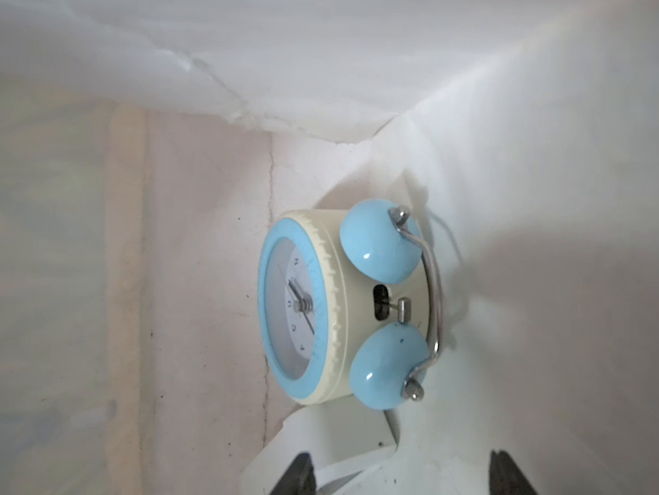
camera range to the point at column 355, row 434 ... 171 mm
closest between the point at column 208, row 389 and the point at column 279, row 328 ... the point at column 279, row 328
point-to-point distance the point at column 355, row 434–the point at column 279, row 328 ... 62 mm
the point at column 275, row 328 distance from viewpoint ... 198 mm
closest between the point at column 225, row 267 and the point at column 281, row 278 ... the point at column 281, row 278
